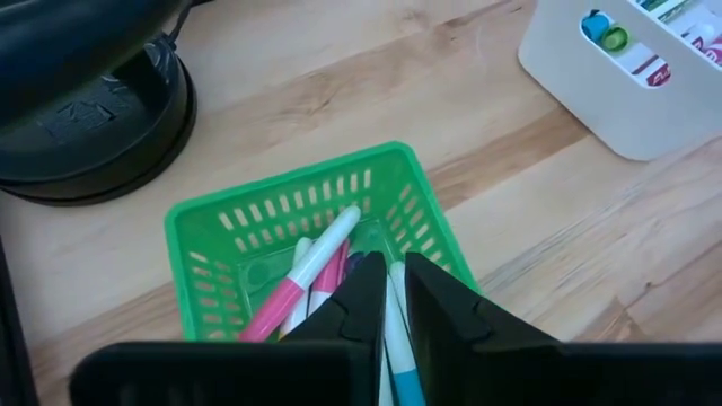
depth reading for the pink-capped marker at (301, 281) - 17.8 cm
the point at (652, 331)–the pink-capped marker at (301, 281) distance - 20.1 cm
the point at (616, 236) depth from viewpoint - 22.7 cm
